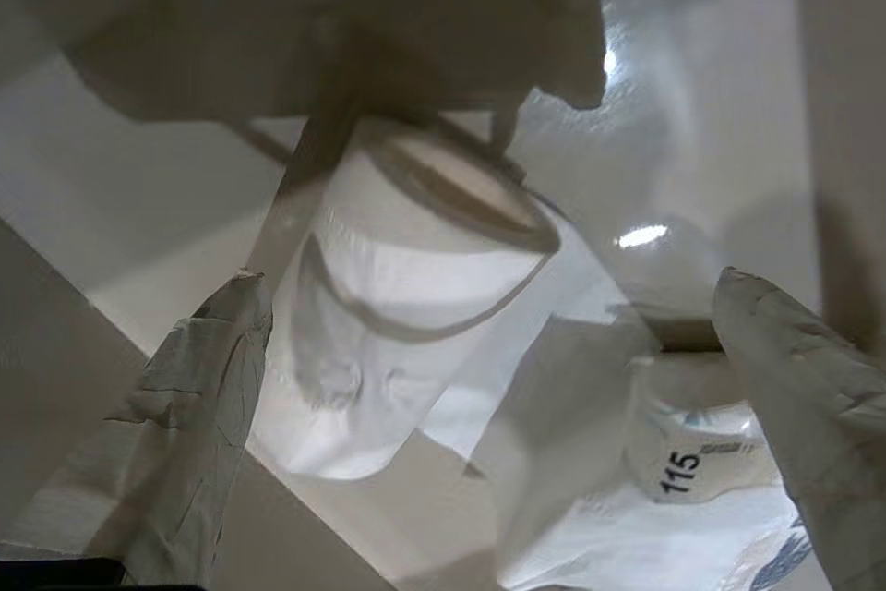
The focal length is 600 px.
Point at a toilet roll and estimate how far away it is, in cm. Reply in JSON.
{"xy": [427, 247], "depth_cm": 15.2}
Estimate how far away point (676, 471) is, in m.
0.214
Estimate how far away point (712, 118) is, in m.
0.177
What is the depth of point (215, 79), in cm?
16.9
